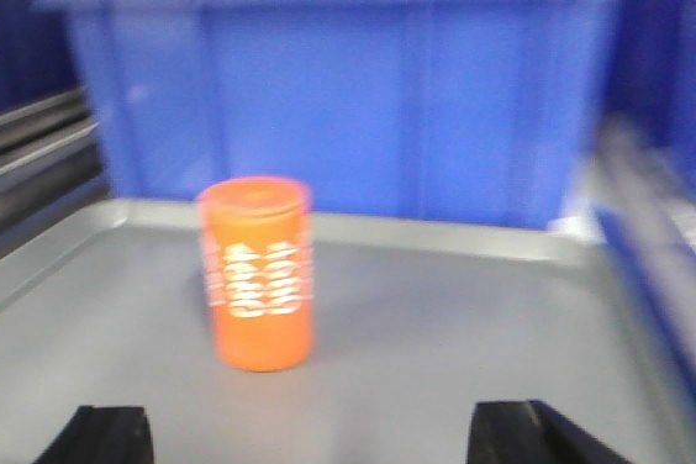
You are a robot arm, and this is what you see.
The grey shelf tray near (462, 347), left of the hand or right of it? right
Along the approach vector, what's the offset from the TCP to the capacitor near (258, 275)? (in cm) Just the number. 14.8
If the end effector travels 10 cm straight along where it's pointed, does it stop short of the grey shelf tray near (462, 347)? Yes.
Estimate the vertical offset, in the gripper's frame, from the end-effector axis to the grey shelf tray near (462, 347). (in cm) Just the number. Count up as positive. -7.4
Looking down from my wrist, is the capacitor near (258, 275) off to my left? Yes.
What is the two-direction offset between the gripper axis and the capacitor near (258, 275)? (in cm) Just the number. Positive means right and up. (-1.7, -2.4)
